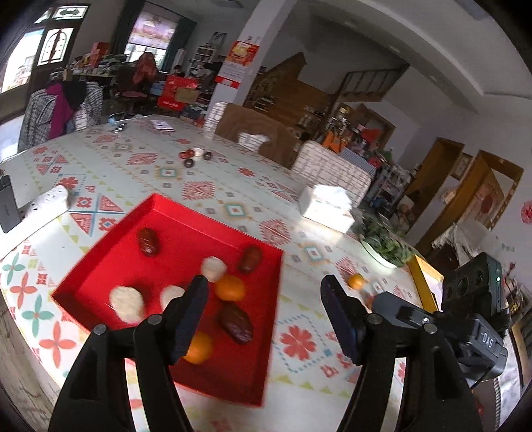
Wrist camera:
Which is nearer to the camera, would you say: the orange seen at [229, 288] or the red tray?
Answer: The red tray.
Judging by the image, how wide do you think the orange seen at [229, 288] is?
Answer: 4 centimeters.
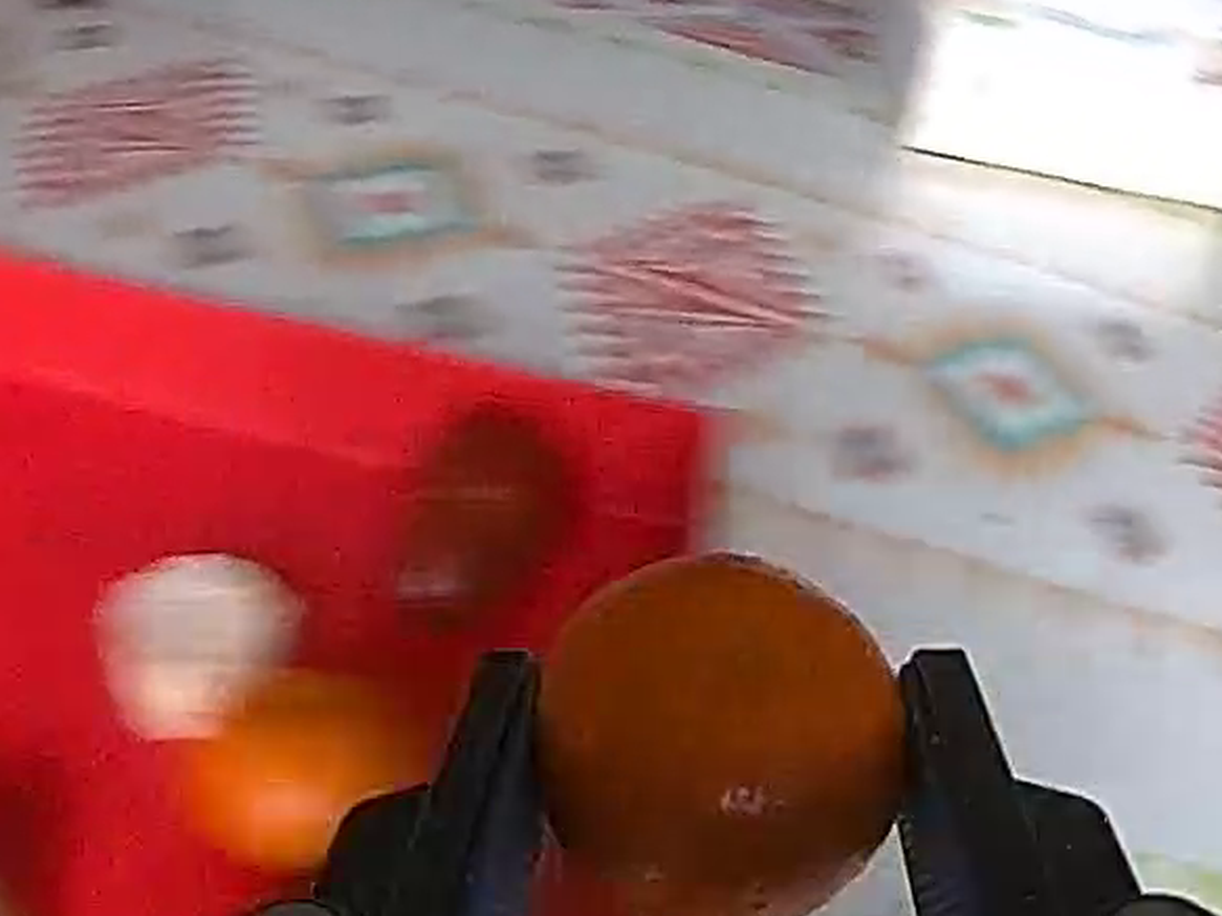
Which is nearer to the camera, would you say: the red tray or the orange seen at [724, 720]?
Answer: The orange.
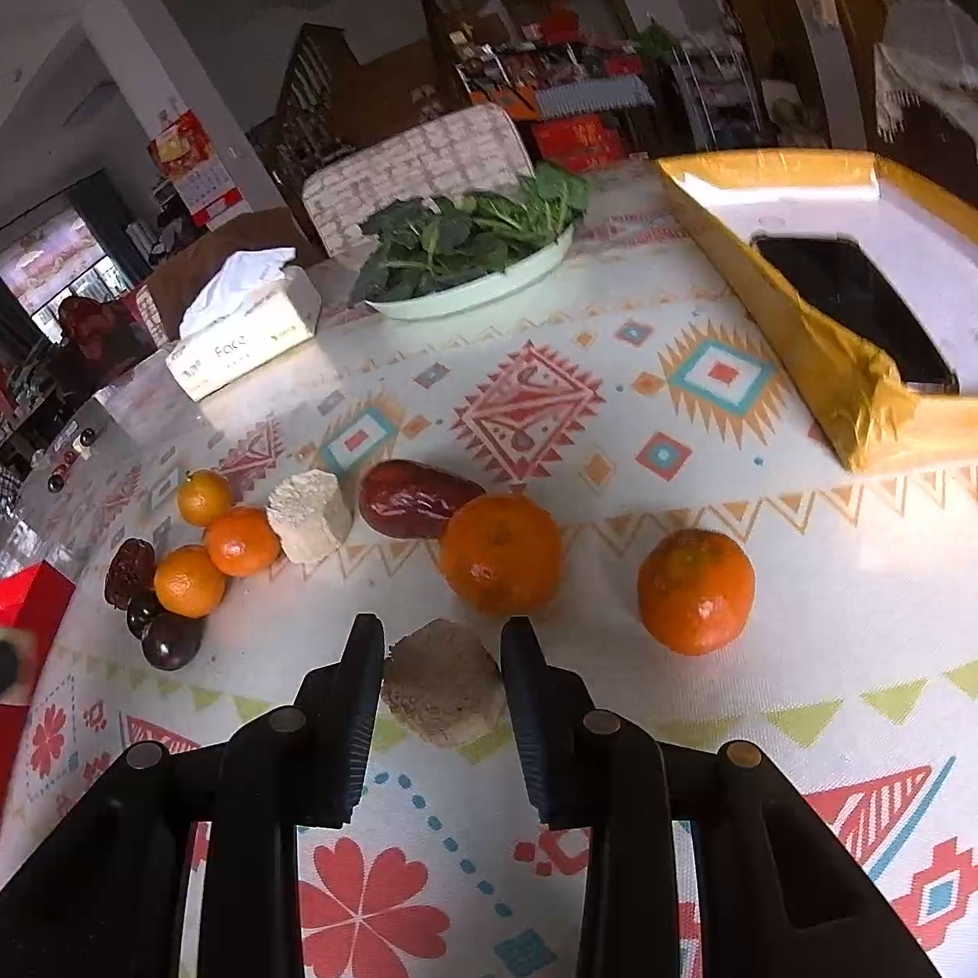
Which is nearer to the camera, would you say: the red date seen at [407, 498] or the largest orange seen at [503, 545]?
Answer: The largest orange.
